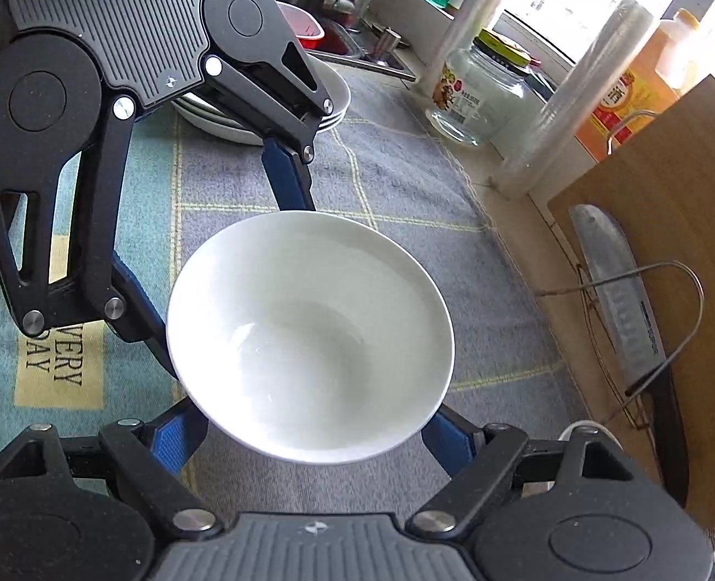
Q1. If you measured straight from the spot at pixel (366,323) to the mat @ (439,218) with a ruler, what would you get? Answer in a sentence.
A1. The distance of the spot at pixel (366,323) from the mat @ (439,218) is about 9.1 inches.

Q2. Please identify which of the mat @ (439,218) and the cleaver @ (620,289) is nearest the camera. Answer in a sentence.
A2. From the camera's viewpoint, the closer of the mat @ (439,218) and the cleaver @ (620,289) is the cleaver.

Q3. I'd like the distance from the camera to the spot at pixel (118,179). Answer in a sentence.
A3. As far as I can tell, the spot at pixel (118,179) is 4.1 inches from the camera.

